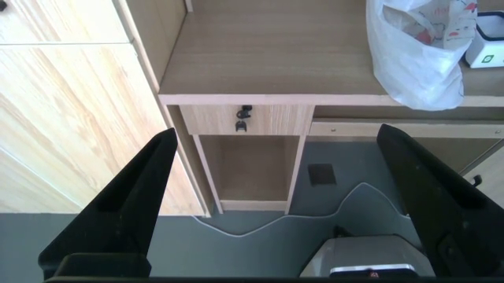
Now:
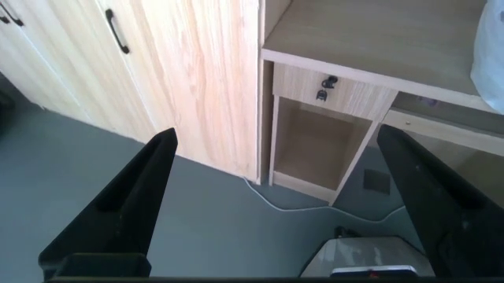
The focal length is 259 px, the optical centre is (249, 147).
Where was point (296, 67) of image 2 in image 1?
[204, 104]
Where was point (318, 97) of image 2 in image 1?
[238, 128]
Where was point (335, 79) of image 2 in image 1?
[250, 107]
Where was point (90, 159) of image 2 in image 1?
out of view
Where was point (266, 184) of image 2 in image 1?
[217, 214]
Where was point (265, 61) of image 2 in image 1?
[169, 106]
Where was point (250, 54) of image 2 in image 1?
[147, 103]
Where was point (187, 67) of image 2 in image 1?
[77, 131]
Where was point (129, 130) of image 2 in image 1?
[37, 206]
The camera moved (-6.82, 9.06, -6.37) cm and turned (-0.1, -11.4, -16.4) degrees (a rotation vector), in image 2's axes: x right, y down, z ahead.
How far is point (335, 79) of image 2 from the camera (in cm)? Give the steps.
Match in image 1: (250, 107)
Lens distortion: small
Corrected for the turn = (250, 107) rotated by (0.1, 11.4, 16.4) degrees = (313, 115)
Parallax in y = 115 - 79 = 36 px
Pixels from centre = 115 - 147 = -32 px
Depth = (focal length × move down - pixels from centre × move ahead) / parallax = (259 × 9.06 - (-32) × (-6.37)) / 36 = (2346.54 - 203.84) / 36 = 2142.7 / 36 = 59.5 cm
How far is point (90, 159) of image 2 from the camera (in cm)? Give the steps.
Match in image 1: out of view, so can't triangulate
Depth by eye ≈ 124.4 cm
